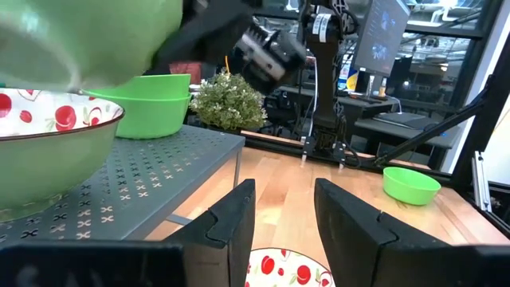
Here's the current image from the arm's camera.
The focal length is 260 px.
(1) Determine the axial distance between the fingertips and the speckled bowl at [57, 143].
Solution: 3.1 centimetres
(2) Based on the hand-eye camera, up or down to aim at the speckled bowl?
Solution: up
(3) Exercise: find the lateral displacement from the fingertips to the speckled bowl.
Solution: left by 11.6 centimetres
